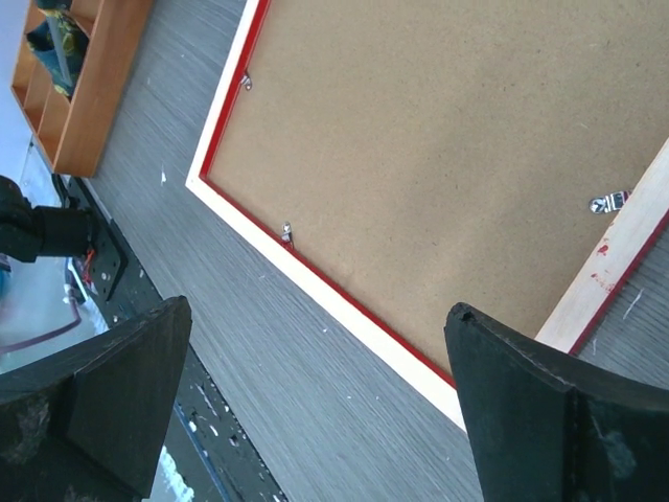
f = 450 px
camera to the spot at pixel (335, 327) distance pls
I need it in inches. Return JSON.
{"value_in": 12.7}
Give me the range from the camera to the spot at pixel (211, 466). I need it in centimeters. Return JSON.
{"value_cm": 40.3}
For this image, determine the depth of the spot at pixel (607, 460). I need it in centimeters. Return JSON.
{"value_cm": 6.6}
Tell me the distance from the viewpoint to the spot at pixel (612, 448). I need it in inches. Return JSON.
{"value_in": 2.6}
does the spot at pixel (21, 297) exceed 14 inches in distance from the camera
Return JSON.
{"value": true}
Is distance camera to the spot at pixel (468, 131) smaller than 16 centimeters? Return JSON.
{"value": false}
